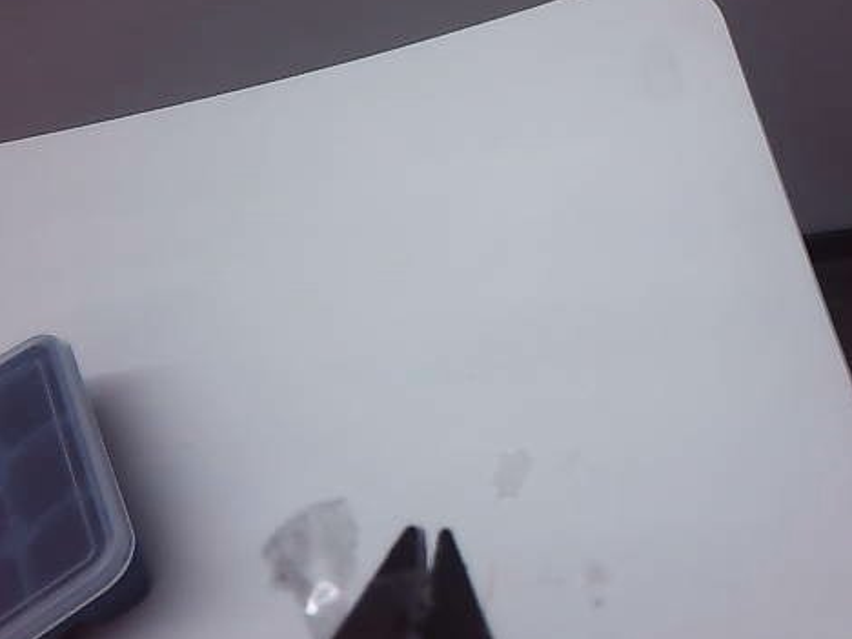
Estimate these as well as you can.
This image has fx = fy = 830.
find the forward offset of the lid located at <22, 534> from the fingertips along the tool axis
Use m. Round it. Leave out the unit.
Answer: 0.11
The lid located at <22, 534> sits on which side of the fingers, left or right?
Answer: left
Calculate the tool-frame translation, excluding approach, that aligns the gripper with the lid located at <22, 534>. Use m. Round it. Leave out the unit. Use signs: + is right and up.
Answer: (-0.15, -0.14)
